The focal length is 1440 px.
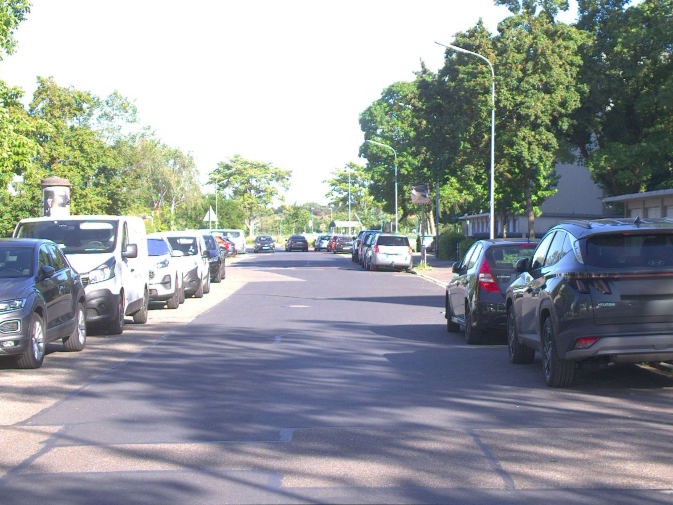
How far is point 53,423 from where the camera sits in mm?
12299

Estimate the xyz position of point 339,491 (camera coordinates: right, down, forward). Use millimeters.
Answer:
(19, 1450, 8821)

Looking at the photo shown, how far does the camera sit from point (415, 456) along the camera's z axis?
33.1 feet

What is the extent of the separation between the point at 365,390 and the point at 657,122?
50589 millimetres

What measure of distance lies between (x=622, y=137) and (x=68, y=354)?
48969 millimetres

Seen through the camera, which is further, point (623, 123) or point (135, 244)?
point (623, 123)

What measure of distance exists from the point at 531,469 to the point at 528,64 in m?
48.2

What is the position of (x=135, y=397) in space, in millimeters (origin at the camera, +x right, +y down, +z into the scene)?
(-1943, 1398, 13935)

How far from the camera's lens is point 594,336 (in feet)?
44.3

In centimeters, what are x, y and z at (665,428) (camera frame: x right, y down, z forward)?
(268, 142, 1176)

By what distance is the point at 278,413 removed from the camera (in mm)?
12766

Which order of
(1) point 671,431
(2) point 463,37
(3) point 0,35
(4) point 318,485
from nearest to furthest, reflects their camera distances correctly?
1. (4) point 318,485
2. (1) point 671,431
3. (3) point 0,35
4. (2) point 463,37

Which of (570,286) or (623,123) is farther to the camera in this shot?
(623,123)

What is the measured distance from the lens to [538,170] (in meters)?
69.1

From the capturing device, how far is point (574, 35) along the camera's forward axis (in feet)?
188

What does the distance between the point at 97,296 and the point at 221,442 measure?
11313mm

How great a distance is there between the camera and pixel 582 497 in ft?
28.2

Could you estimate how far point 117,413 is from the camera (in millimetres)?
12816

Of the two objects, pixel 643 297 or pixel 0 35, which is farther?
pixel 0 35

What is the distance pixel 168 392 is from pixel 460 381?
3.20 metres

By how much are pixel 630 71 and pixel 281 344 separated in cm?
3989

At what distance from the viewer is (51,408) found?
13403 mm

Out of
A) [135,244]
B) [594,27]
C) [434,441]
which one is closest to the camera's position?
[434,441]
